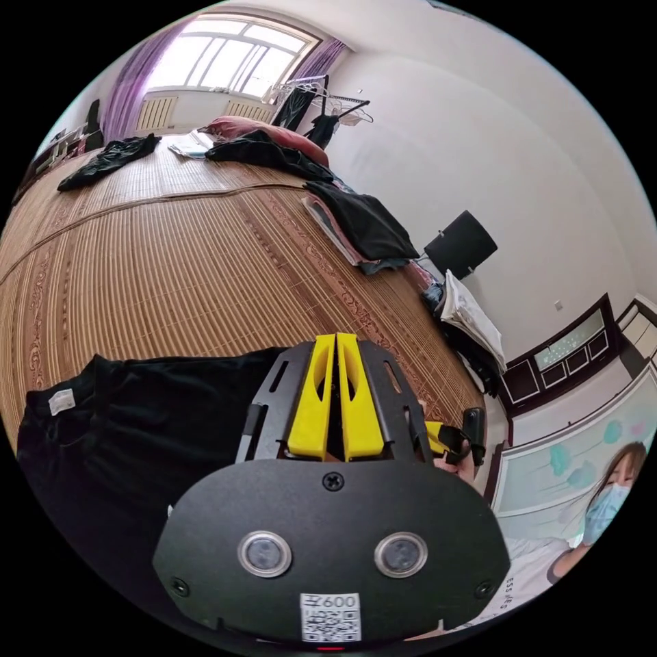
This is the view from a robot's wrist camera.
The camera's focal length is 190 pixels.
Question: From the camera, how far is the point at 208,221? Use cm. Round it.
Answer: around 41 cm

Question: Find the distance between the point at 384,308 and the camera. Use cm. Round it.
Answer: around 58 cm

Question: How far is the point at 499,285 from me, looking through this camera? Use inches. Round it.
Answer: around 82 in

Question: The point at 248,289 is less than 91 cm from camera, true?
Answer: yes

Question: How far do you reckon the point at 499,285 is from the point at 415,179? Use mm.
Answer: around 1917 mm

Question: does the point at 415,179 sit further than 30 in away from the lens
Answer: yes

